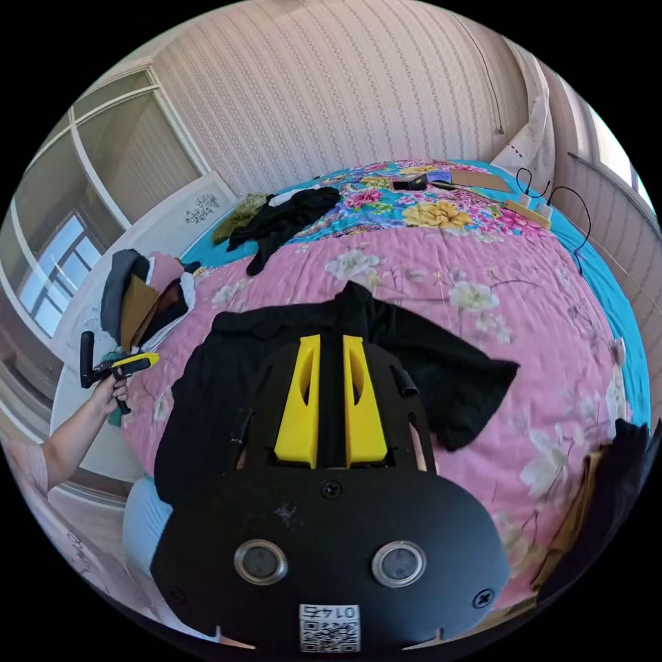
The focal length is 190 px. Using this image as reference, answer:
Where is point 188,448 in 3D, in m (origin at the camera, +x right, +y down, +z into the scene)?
(-0.303, 0.231, 0.300)

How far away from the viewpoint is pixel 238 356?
413 millimetres

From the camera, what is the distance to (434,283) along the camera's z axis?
334mm

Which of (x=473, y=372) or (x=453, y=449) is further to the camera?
(x=473, y=372)

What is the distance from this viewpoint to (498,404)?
7.70 inches

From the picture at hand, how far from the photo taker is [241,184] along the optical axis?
4.384ft

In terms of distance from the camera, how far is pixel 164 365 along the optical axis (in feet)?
1.589

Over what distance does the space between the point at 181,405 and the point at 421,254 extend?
65.2 cm

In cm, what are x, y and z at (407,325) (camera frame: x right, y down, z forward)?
(12.3, -2.2, 30.1)

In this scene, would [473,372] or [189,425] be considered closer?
[473,372]

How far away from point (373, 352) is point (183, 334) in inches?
26.66

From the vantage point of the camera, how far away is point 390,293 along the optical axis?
35.2 centimetres

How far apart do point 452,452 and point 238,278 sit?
712 mm

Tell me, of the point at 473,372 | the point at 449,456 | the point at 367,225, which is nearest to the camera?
the point at 449,456

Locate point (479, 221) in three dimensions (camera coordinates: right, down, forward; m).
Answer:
(0.439, -0.348, 0.412)

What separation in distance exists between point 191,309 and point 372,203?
2.615ft

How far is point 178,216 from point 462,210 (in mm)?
1773

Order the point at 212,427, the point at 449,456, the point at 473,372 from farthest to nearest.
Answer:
1. the point at 212,427
2. the point at 473,372
3. the point at 449,456

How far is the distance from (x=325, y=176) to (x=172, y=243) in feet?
4.040

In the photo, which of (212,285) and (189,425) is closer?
(189,425)

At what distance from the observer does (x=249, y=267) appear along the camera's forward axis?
585mm

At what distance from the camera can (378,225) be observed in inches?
20.15

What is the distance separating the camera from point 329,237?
0.573 meters
